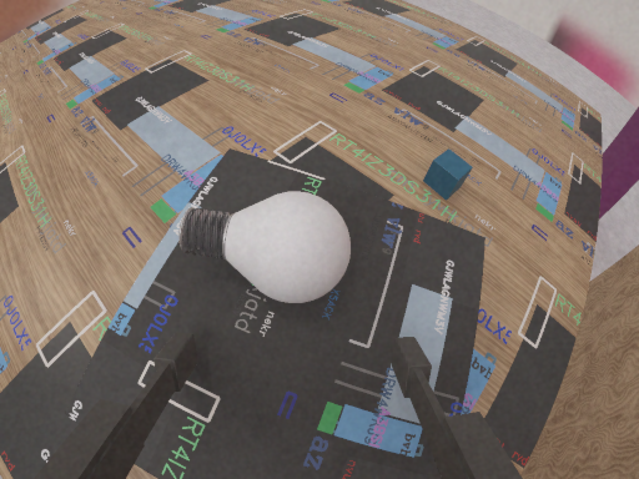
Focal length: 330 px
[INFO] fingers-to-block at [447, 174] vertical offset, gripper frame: 8.9cm up.
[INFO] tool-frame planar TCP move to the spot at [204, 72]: 13.2cm to the left and 22.5cm up.
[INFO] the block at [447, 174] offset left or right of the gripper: 12.6cm to the right.
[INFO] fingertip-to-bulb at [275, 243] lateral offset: 0.6cm to the left.
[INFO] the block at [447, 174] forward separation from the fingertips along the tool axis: 13.3cm.
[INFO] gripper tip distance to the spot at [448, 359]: 9.2cm.
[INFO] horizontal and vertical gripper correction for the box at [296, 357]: 0.1cm to the right and 1.0cm down.
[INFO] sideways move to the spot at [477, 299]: 11.7cm to the right.
